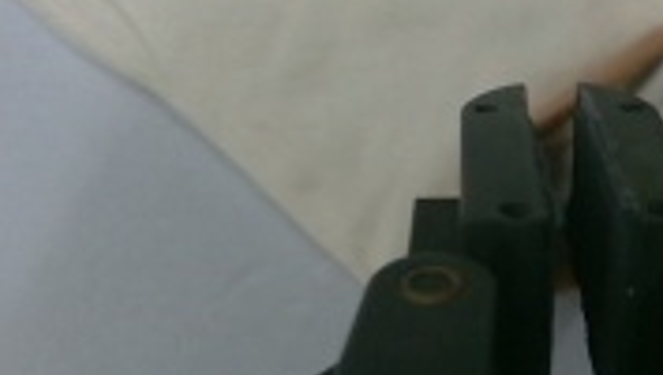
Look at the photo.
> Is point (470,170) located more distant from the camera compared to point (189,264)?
no
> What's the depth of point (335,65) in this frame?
approx. 13.0 cm
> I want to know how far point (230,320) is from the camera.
approx. 13.2 cm
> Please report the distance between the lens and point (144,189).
approx. 14.1 cm
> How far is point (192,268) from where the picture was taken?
approx. 13.6 cm
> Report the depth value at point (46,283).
approx. 14.6 cm
